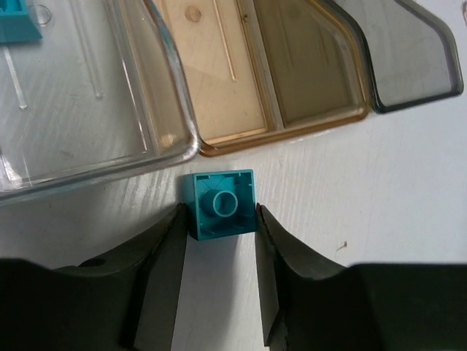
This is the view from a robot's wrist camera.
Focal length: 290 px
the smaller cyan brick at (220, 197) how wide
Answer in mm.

33 mm or so.

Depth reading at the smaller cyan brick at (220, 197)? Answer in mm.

It's roughly 144 mm from the lens.

